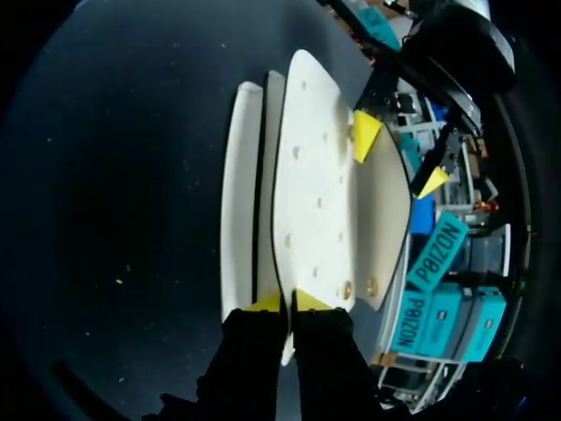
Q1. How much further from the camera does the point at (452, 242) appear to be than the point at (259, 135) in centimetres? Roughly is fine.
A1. 41

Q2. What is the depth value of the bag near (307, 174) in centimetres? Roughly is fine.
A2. 12

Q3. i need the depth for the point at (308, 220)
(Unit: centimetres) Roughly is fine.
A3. 12

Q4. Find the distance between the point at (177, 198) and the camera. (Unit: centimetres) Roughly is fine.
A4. 10

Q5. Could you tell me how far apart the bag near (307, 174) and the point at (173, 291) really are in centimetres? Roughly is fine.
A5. 11

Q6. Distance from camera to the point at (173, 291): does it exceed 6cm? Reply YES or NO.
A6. YES

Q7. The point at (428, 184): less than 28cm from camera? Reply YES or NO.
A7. YES

